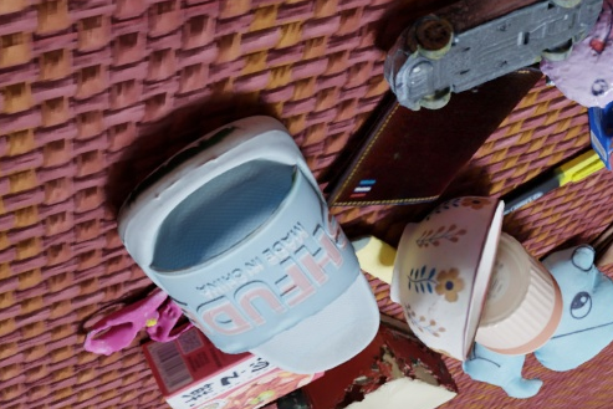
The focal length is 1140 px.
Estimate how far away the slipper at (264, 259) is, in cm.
63.3
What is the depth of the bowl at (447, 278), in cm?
78.1
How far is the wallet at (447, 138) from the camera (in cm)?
66.1
